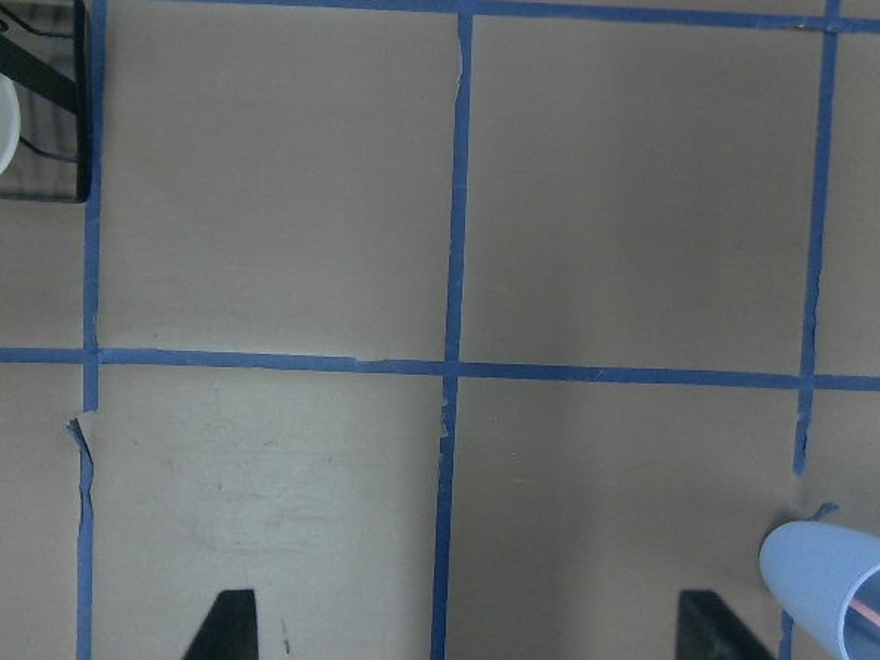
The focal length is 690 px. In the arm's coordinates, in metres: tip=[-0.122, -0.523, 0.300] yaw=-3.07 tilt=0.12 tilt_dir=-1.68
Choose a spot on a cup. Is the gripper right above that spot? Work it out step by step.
Cup: pixel (818, 573)
Where the gripper would land: (422, 445)
Gap right in the picture ≈ 0.224 m
Gap up in the picture ≈ -0.070 m
Picture right, in the arm's axes = (cos(yaw), sin(yaw)) = (cos(-3.07), sin(-3.07)) = (-0.997, -0.072)
Picture up, in the arm's axes = (-sin(yaw), cos(yaw)) = (0.072, -0.997)
Move = gap right * picture right + gap up * picture up = 0.224 * (-0.997, -0.072) + (-0.070) * (0.072, -0.997) = (-0.228, 0.054) m
New position = tip + move = (-0.122, -0.523) + (-0.228, 0.054) = (-0.350, -0.469) m
Length of the move = sqrt((-0.228)^2 + 0.054^2) = 0.234 m
Lined up (within 0.02 m)? 0.234 >= 0.02, so no
